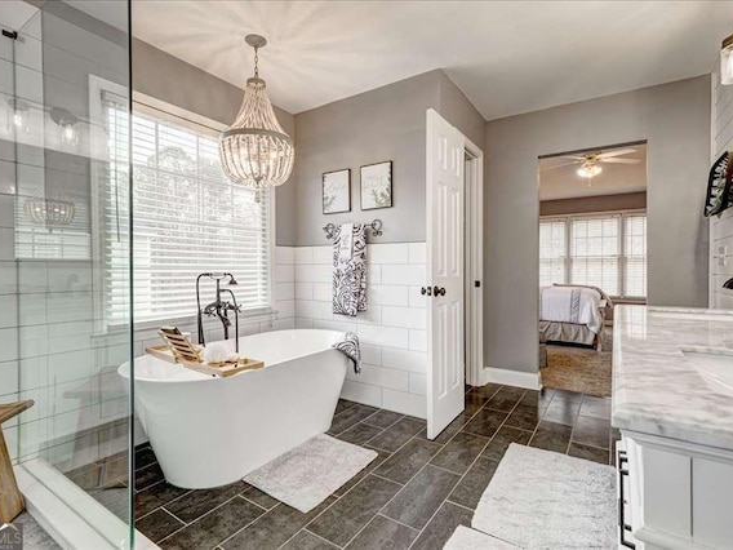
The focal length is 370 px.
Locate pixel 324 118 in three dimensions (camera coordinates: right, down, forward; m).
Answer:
(-0.38, -1.40, 3.34)

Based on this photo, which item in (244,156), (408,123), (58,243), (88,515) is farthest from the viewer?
(408,123)

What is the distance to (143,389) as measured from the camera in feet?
5.77

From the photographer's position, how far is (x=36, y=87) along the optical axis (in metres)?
1.84

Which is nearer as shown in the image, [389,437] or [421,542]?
[421,542]

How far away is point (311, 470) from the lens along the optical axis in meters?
2.10

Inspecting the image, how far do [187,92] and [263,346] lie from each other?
1938 mm

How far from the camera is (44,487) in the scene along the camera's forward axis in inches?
64.6

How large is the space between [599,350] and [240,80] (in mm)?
5215

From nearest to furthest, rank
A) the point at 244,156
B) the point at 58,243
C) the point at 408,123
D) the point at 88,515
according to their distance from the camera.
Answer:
the point at 88,515 < the point at 58,243 < the point at 244,156 < the point at 408,123

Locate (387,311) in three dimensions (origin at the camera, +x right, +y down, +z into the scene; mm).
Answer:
(167, 296, 3018)

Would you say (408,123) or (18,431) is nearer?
(18,431)

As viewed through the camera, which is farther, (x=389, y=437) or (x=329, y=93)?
(x=329, y=93)

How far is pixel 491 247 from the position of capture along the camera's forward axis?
380 cm

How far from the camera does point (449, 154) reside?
9.25 ft

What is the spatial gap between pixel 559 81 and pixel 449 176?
1214 millimetres

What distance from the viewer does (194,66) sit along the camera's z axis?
2.63m

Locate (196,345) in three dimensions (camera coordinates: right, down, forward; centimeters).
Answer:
(-116, 48, 250)

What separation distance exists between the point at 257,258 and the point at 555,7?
2.62m

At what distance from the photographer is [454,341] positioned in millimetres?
2923

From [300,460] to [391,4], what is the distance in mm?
2647

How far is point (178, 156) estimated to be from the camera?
2552 millimetres

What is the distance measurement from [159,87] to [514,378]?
3.78 meters
